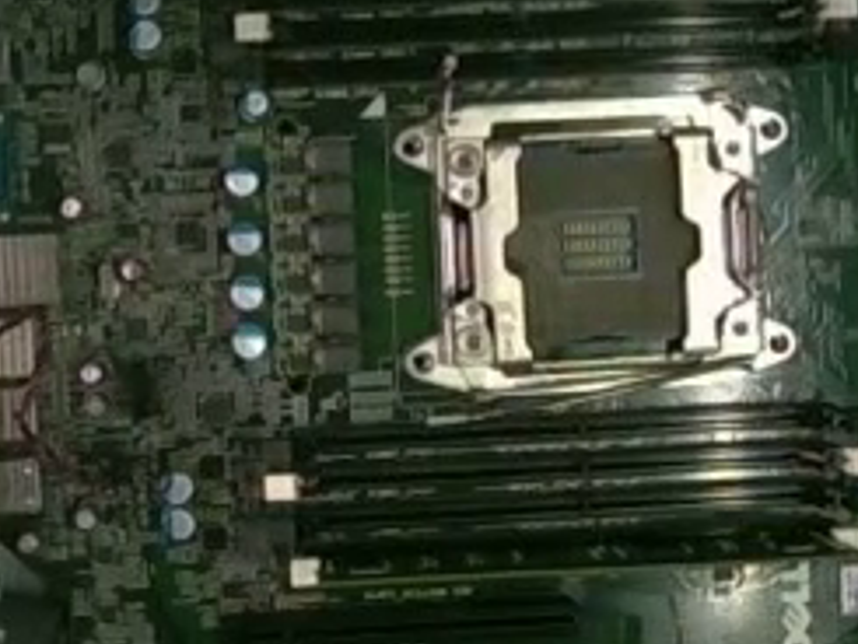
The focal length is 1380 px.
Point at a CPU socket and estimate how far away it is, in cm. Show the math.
Position in the image: (600, 218)
Endpoints: (440, 253), (762, 238)
Span in the image = sqrt((762 - 440)**2 + (253 - 238)**2) = 322 px
Actual span ~ 8.4 cm
Distance = focal length * actual span / span in the image = 1380 * 8.4 / 322 = 36.0 cm
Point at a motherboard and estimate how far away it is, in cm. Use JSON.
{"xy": [555, 330], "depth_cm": 35.7}
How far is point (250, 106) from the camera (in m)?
0.348
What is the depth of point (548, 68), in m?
0.355
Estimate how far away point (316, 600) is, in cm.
35.9
